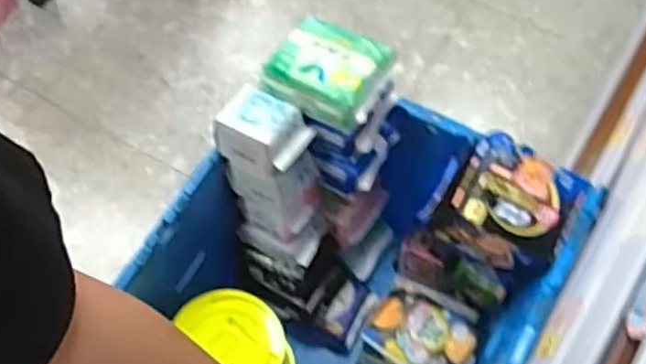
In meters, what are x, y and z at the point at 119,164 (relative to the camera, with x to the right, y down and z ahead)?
(-0.503, -0.043, 1.732)

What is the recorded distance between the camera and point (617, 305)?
0.564m

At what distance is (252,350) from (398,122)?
0.327 meters

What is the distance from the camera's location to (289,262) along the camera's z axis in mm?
930

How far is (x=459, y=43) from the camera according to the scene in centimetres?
189.9

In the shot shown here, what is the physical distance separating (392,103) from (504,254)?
219 mm

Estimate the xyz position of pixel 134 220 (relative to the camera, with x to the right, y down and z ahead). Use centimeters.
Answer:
(-45.9, 9.5, 169.5)

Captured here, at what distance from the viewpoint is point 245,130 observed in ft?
2.521

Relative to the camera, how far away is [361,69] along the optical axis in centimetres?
77.3

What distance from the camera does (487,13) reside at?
6.663ft

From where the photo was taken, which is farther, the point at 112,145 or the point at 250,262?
the point at 112,145

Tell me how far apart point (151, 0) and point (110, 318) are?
1.657 meters

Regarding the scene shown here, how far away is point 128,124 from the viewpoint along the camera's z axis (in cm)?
178.2

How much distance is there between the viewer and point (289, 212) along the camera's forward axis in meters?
0.847

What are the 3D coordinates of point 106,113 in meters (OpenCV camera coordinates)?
(-0.555, -0.173, 1.809)

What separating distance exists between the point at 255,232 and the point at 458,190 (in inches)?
11.18

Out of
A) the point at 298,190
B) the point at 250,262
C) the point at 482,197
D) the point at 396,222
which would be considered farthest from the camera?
the point at 396,222

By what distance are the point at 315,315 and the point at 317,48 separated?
0.372m

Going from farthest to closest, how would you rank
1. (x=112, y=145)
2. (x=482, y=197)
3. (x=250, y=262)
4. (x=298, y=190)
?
(x=112, y=145)
(x=250, y=262)
(x=298, y=190)
(x=482, y=197)

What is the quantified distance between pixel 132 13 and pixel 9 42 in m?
0.332

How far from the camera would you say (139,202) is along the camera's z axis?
1702mm

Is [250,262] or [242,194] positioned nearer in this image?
[242,194]

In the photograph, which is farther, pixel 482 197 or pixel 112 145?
pixel 112 145
